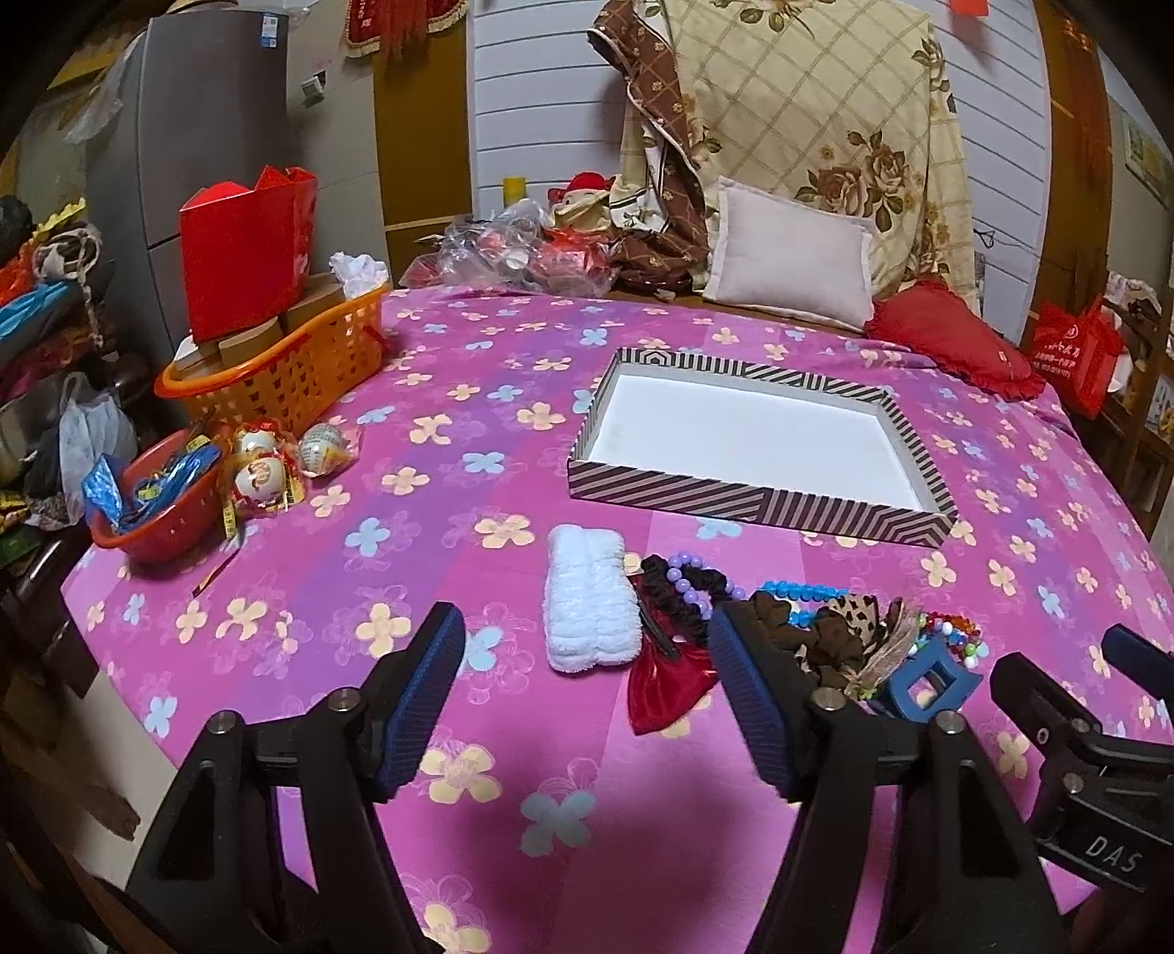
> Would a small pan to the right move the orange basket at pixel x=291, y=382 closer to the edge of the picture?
Yes
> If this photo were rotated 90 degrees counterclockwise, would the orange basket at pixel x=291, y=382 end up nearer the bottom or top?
Bottom
